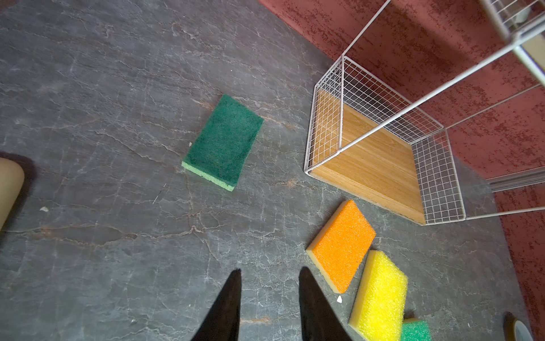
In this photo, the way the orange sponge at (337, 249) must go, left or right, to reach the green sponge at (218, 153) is left.
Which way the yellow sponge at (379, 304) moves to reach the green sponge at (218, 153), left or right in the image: left.
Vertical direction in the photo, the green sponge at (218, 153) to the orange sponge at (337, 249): down.
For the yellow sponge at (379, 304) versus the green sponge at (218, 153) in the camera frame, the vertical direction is down.
